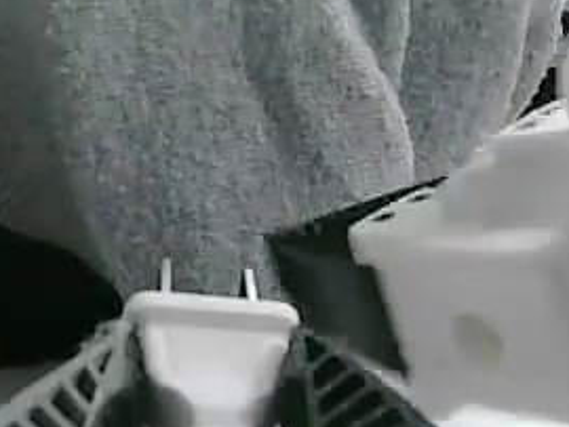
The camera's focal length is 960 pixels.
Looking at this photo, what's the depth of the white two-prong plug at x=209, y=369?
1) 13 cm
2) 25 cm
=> 1)
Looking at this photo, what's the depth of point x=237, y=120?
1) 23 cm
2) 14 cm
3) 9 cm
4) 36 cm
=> 4)
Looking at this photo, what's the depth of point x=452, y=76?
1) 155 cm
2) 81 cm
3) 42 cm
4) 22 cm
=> 3)
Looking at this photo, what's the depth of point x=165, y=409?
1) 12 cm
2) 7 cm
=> 1)
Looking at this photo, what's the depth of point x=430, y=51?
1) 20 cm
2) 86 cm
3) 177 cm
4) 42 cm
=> 4)
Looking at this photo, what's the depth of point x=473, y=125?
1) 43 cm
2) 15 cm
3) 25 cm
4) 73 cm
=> 1)
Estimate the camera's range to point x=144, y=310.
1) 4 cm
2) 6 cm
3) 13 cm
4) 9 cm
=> 3)
